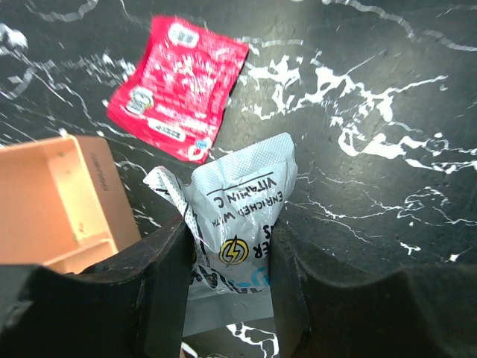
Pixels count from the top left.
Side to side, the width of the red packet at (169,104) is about 7.7 cm.
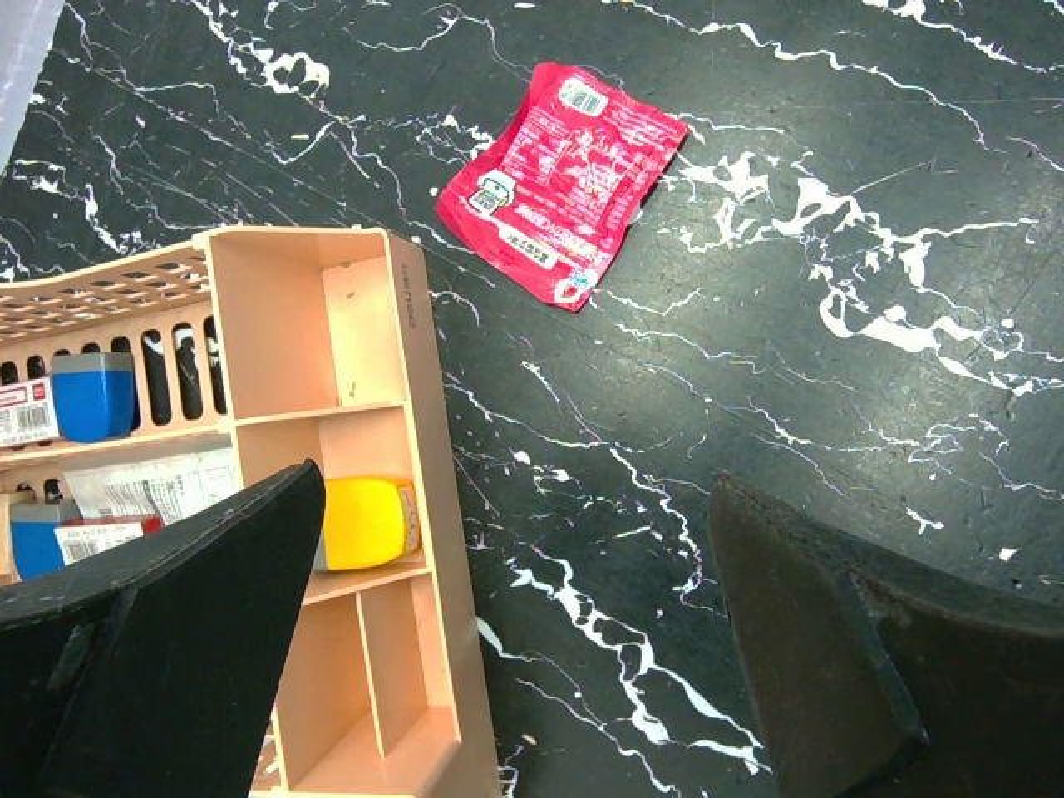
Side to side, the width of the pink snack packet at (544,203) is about 7.5 cm.
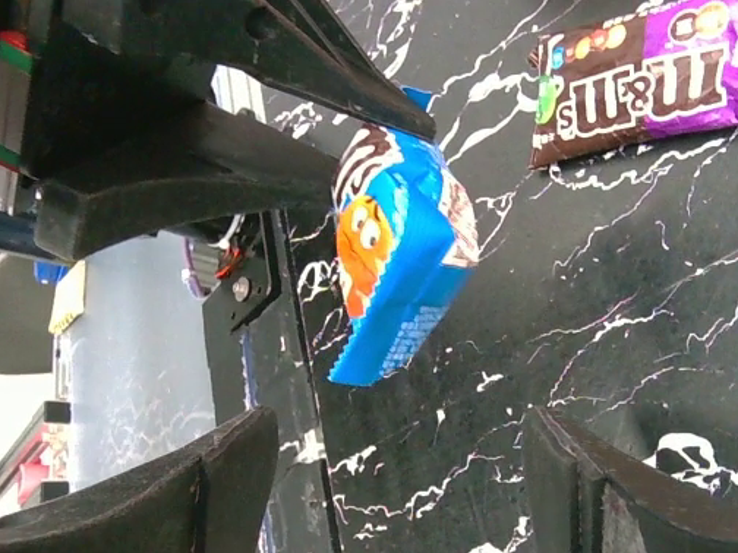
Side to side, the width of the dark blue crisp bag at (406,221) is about 3.7 cm.
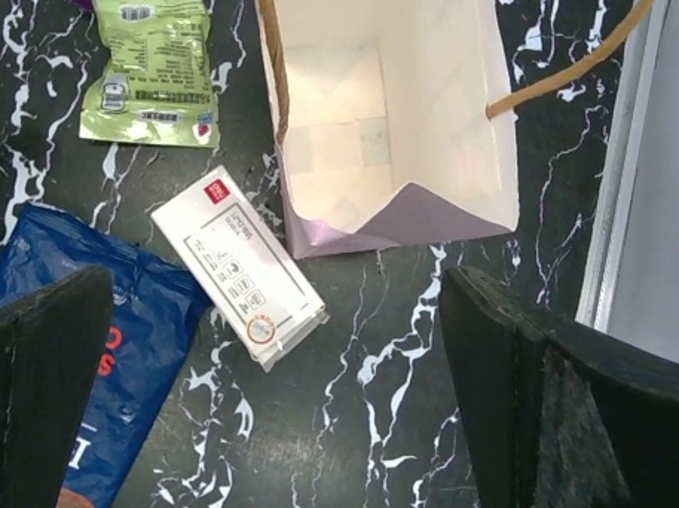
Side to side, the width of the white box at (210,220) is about 5.3 cm.
